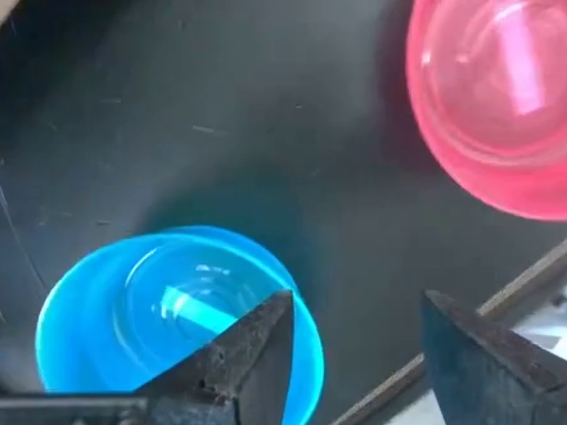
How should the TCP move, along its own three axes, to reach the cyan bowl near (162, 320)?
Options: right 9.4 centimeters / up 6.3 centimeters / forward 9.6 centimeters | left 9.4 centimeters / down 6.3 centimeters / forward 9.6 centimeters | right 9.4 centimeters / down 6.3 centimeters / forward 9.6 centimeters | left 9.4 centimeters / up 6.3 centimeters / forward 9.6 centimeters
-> left 9.4 centimeters / down 6.3 centimeters / forward 9.6 centimeters
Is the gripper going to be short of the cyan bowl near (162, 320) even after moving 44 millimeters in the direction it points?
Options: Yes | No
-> Yes
